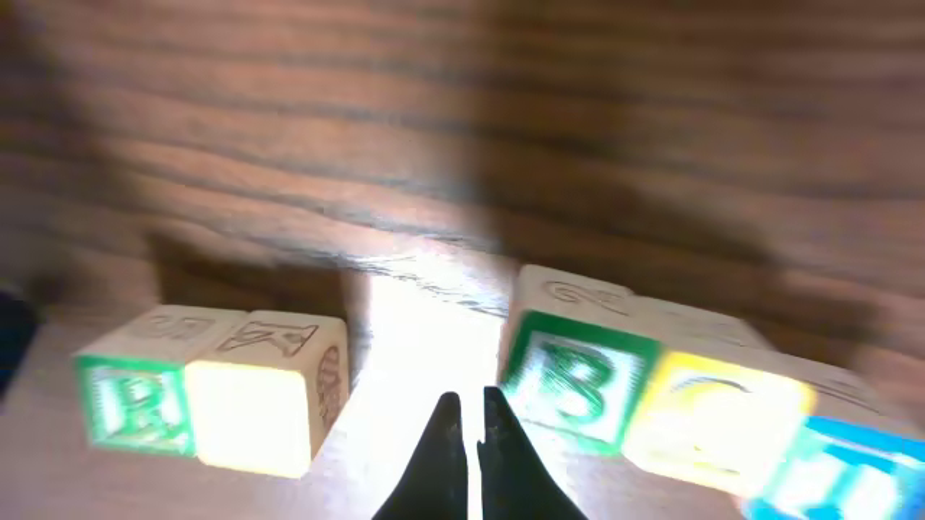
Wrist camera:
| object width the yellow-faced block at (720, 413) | 3.2 centimeters |
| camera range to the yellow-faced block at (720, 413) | 10.0 centimeters |
